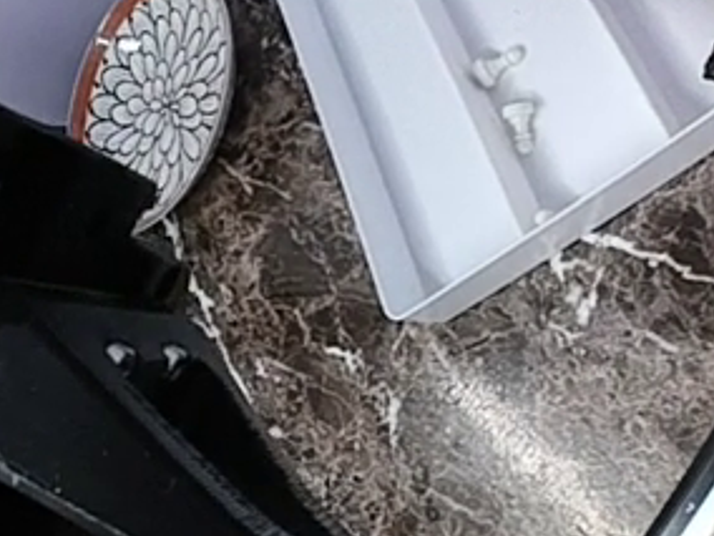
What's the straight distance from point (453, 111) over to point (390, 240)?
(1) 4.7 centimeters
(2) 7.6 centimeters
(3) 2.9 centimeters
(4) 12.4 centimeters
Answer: 2
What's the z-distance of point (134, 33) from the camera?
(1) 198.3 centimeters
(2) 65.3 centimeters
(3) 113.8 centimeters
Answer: 2
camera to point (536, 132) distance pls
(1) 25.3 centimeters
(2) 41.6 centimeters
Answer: 2
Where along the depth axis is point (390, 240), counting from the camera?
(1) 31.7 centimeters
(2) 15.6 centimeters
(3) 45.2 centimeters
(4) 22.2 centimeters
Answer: 3
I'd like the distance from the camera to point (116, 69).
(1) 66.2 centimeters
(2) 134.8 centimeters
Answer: 1
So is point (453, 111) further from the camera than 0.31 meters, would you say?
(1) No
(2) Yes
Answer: 2
